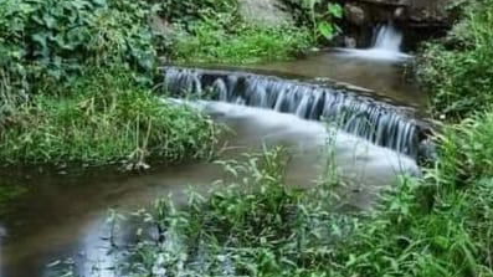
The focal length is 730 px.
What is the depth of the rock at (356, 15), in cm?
882.8
